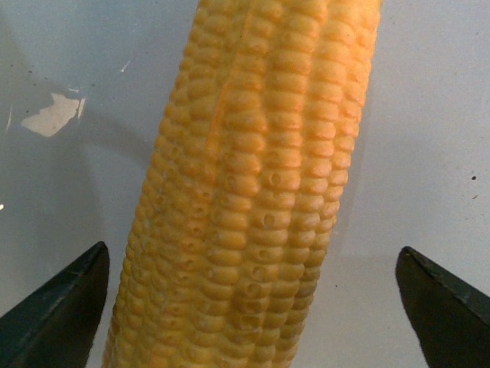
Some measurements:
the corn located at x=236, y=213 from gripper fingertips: 3 centimetres
